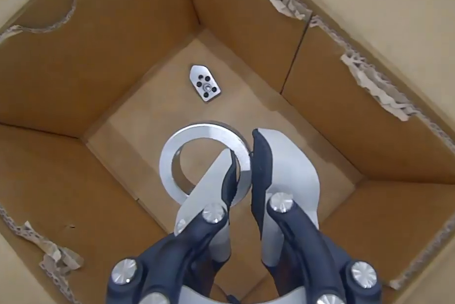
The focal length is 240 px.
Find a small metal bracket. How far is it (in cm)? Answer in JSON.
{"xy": [204, 83], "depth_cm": 28.7}
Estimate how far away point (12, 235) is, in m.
0.137
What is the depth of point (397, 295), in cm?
12.8
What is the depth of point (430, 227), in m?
0.141
